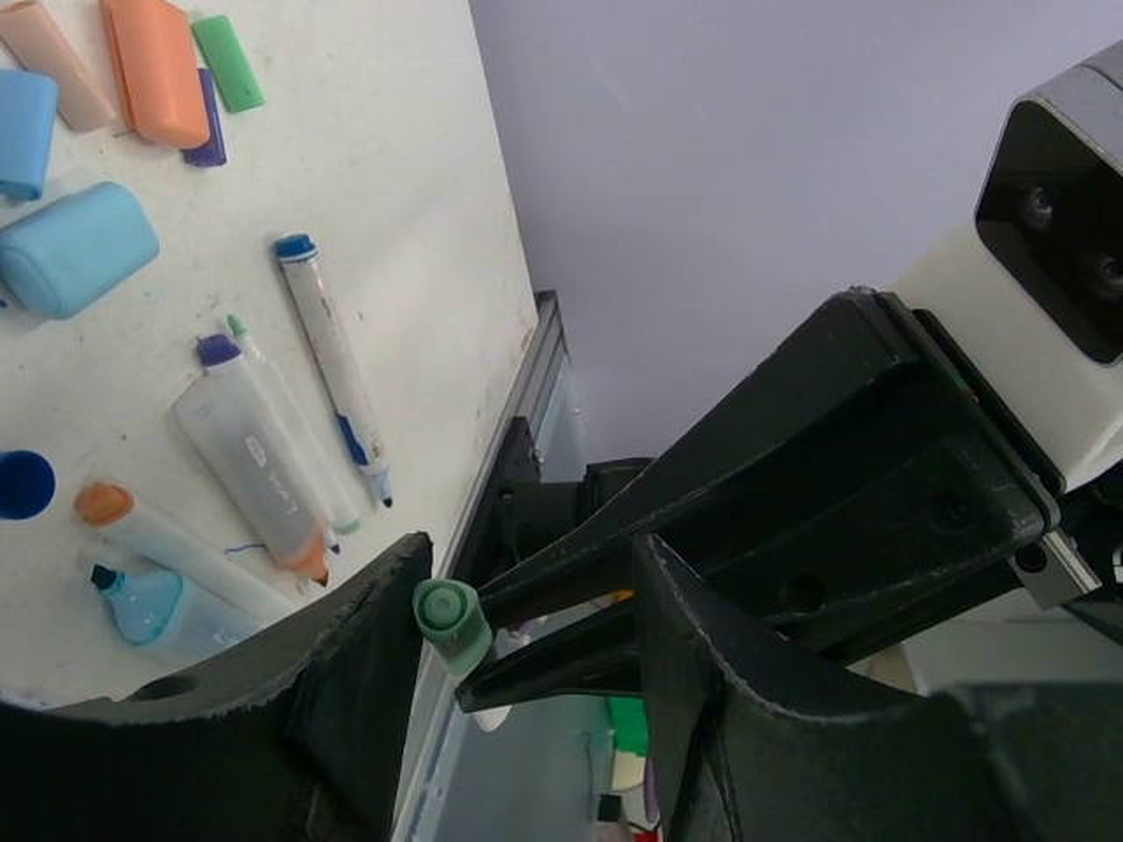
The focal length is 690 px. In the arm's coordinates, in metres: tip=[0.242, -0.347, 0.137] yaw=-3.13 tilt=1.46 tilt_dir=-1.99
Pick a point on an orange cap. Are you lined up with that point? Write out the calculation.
Orange cap: pixel (102, 504)
Where the gripper would land, going straight down: (535, 539)
Error right in the picture ≈ 0.004 m
Error up in the picture ≈ 0.014 m
Picture right, in the arm's axes = (cos(yaw), sin(yaw)) = (cos(-3.13), sin(-3.13)) = (-1.000, -0.012)
Picture up, in the arm's axes = (-sin(yaw), cos(yaw)) = (0.012, -1.000)
Move = error right × picture right + error up × picture up = 0.004 × (-1.000, -0.012) + 0.014 × (0.012, -1.000) = (-0.004, -0.014) m
New position = tip + move = (0.242, -0.347) + (-0.004, -0.014) = (0.238, -0.361) m
Length of the move = √((-0.004)² + (-0.014)²) = 0.015 m
Lined up (within 0.02 m)? 0.015 < 0.02, so yes
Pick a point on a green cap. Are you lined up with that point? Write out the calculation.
Green cap: pixel (446, 606)
Where the gripper would land, going straight down: (535, 539)
Error right in the picture ≈ -0.021 m
Error up in the picture ≈ -0.015 m
Picture right, in the arm's axes = (cos(yaw), sin(yaw)) = (cos(-3.13), sin(-3.13)) = (-1.000, -0.012)
Picture up, in the arm's axes = (-sin(yaw), cos(yaw)) = (0.012, -1.000)
Move = error right × picture right + error up × picture up = -0.021 × (-1.000, -0.012) + (-0.015) × (0.012, -1.000) = (0.021, 0.015) m
New position = tip + move = (0.242, -0.347) + (0.021, 0.015) = (0.263, -0.332) m
Length of the move = √(0.021² + 0.015²) = 0.026 m
Lined up (within 0.02 m)? 0.026 ≥ 0.02, so no
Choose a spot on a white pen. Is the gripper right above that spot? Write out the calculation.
White pen: pixel (318, 307)
Where the gripper would land, going straight down: (535, 539)
Error right in the picture ≈ 0.083 m (measured in the arm's xy plane; from this camera angle, the point appears left of the landing spot)
Error up in the picture ≈ 0.110 m
Picture right, in the arm's axes = (cos(yaw), sin(yaw)) = (cos(-3.13), sin(-3.13)) = (-1.000, -0.012)
Picture up, in the arm's axes = (-sin(yaw), cos(yaw)) = (0.012, -1.000)
Move = error right × picture right + error up × picture up = 0.083 × (-1.000, -0.012) + 0.110 × (0.012, -1.000) = (-0.082, -0.111) m
New position = tip + move = (0.242, -0.347) + (-0.082, -0.111) = (0.160, -0.458) m
Length of the move = √((-0.082)² + (-0.111)²) = 0.138 m
Lined up (within 0.02 m)? 0.138 ≥ 0.02, so no
